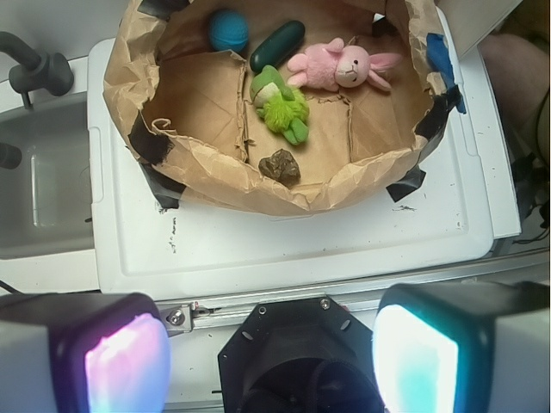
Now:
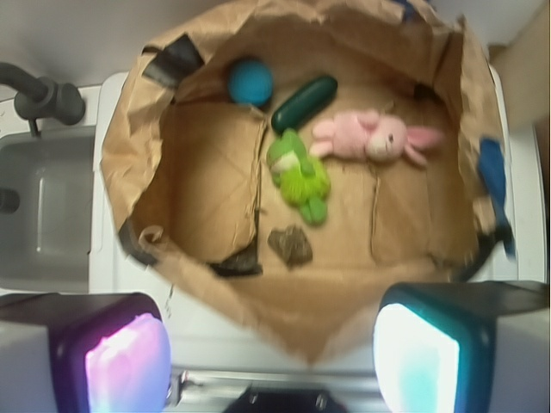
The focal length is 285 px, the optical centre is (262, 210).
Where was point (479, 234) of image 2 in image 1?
[434, 96]
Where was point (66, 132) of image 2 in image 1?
[58, 102]
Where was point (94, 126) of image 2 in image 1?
[85, 92]
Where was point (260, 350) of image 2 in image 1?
[264, 270]
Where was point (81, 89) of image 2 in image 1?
[69, 62]
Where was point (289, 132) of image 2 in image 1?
[267, 66]
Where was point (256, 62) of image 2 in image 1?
[232, 12]
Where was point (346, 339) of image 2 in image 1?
[337, 189]
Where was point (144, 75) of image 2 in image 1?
[139, 10]
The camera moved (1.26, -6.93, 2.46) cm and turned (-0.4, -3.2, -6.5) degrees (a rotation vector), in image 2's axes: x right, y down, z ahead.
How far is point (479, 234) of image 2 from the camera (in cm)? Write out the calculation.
In image 1: (434, 96)
Lens distortion: too large to triangulate
Depth by eye ≈ 13.6 cm
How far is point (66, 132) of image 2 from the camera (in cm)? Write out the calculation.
In image 1: (58, 102)
Lens distortion: too large to triangulate
Depth by eye ≈ 30.0 cm
